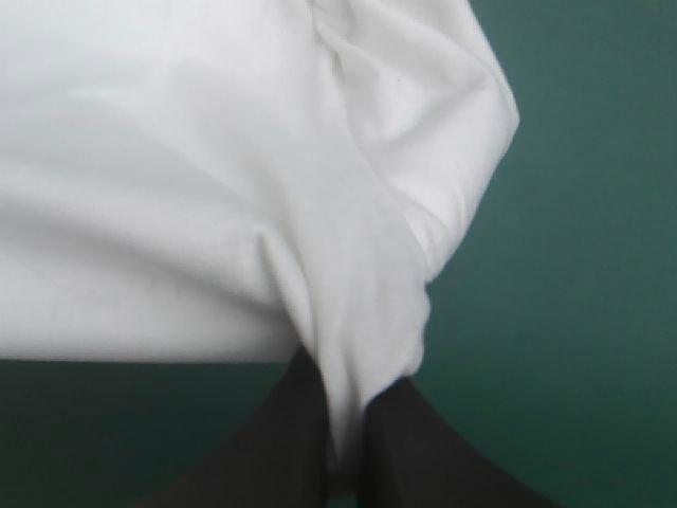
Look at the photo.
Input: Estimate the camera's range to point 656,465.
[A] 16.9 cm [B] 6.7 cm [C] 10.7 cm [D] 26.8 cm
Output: D
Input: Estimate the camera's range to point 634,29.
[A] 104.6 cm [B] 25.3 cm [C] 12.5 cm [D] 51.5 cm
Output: B
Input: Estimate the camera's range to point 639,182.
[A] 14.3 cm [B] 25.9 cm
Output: B
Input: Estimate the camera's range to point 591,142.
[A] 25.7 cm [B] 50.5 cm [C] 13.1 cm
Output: A
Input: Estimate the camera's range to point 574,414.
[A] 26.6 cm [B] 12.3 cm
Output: A
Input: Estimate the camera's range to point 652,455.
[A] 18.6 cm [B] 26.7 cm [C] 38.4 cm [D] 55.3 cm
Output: B
